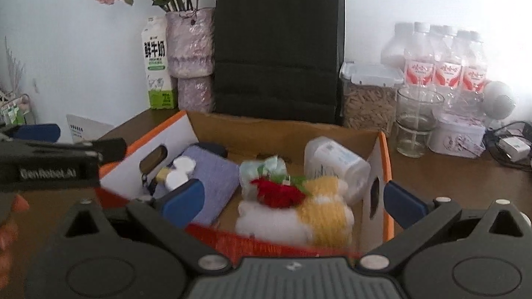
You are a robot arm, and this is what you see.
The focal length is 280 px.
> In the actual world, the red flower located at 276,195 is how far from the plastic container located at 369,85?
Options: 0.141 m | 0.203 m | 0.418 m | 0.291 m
0.291 m
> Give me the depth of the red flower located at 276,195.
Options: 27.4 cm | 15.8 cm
27.4 cm
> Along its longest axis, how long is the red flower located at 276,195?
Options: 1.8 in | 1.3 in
1.8 in
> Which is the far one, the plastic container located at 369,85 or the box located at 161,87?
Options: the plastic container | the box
the box
